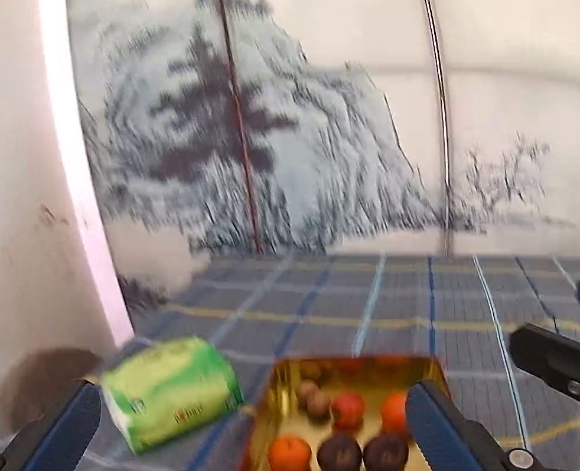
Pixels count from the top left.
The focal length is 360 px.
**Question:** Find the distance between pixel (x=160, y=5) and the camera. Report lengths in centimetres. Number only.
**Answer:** 78.1

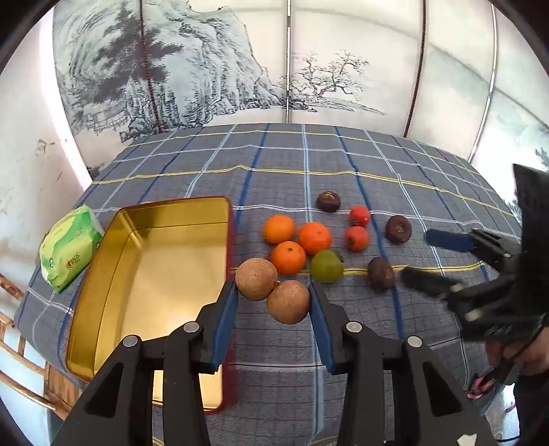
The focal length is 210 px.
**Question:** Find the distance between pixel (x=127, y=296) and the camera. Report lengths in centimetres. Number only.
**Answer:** 21.0

